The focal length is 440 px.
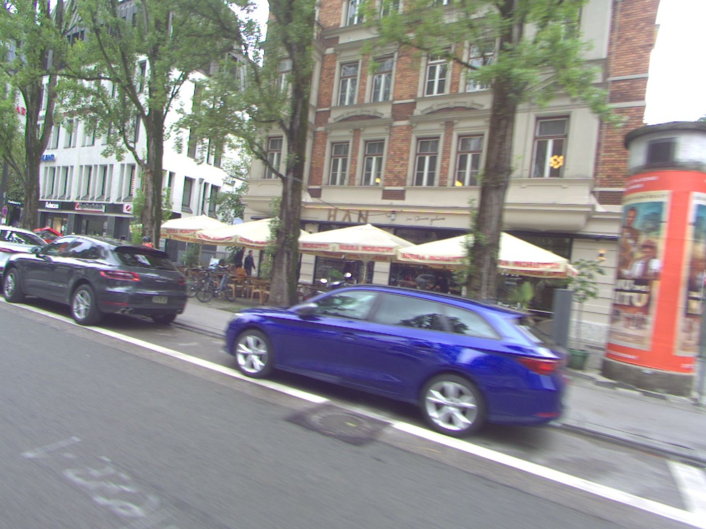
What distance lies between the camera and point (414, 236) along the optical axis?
21.6 m

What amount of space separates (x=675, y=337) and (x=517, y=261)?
3.21 metres

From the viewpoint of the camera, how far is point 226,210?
3371cm

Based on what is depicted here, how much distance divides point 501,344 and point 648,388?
5264 mm

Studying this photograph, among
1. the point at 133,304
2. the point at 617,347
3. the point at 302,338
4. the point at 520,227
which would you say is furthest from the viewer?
the point at 520,227

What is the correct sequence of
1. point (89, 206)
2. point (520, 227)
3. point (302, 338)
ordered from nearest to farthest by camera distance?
point (302, 338) < point (520, 227) < point (89, 206)

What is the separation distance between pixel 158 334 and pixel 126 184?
80.0ft

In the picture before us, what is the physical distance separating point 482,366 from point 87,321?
682cm

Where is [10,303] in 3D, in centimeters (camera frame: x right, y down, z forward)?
(-725, 79, 893)

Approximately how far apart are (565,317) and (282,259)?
727cm

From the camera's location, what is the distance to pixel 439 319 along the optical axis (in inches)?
193

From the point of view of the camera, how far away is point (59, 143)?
32.9m

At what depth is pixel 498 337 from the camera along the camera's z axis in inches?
180

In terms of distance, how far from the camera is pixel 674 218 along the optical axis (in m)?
8.03

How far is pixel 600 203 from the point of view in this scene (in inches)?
589

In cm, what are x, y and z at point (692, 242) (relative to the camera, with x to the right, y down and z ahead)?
(600, -37, 794)

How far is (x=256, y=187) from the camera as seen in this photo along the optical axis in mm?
20914

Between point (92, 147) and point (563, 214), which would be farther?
point (92, 147)

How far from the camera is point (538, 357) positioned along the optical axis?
436 cm

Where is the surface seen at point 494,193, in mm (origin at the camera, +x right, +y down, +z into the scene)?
(2946, -1413, 9241)

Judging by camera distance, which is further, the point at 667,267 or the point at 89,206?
the point at 89,206

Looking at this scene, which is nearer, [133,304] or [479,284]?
[133,304]

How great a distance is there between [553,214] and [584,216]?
0.87 m
